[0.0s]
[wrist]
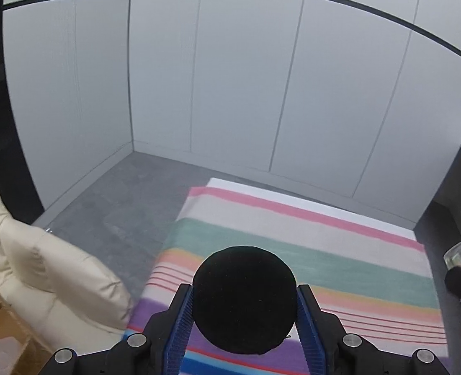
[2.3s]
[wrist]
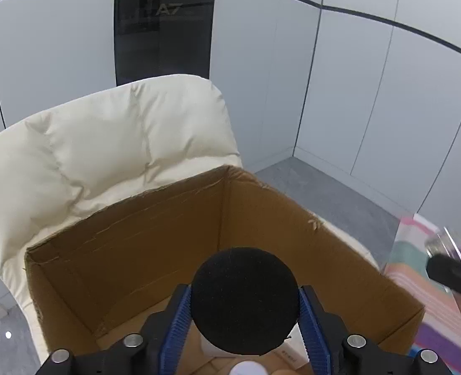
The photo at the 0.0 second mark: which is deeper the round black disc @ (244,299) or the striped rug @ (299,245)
striped rug
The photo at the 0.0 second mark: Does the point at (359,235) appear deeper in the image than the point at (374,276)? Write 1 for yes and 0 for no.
1
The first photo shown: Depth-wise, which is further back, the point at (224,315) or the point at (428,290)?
point at (428,290)
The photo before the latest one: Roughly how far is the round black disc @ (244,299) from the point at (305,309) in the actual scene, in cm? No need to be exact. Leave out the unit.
3
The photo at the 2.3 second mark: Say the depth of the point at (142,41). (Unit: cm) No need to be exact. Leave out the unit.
70
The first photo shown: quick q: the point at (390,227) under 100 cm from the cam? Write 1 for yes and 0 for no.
1
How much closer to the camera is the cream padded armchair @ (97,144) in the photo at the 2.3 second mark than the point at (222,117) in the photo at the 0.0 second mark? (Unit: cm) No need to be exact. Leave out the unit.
92
